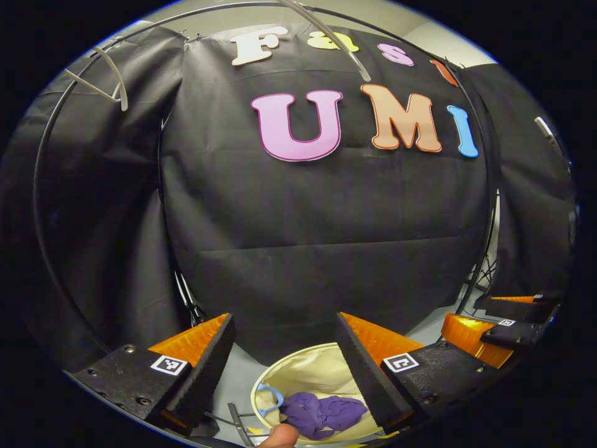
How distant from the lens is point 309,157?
559 millimetres

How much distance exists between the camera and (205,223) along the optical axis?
22.18 inches

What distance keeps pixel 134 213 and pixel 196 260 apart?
0.876 ft

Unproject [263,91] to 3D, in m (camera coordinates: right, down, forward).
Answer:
(-0.103, -0.501, 0.518)

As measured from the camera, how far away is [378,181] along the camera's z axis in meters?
0.580

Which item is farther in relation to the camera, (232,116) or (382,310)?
(382,310)

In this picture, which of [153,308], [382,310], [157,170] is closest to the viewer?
[153,308]

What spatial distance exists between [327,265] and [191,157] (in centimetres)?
57.7

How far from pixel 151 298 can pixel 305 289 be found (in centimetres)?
50.5

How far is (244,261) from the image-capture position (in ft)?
1.922

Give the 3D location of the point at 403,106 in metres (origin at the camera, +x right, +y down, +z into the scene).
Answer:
(0.387, -0.475, 0.522)

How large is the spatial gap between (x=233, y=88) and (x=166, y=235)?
0.620 meters

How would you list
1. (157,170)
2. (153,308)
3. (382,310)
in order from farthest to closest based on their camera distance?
(382,310) > (157,170) > (153,308)

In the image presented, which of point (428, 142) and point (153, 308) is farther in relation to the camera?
point (428, 142)

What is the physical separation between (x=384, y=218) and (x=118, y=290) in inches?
32.55

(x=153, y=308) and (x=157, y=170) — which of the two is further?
(x=157, y=170)

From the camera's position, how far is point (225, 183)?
55.0 centimetres

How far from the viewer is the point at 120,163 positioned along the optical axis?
13.39 inches

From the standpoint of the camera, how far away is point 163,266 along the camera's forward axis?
516mm

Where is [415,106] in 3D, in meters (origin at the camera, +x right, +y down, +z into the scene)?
(0.449, -0.498, 0.522)

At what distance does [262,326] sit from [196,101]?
958mm

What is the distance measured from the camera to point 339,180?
0.574 m

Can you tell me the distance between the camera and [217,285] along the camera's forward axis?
1.955ft
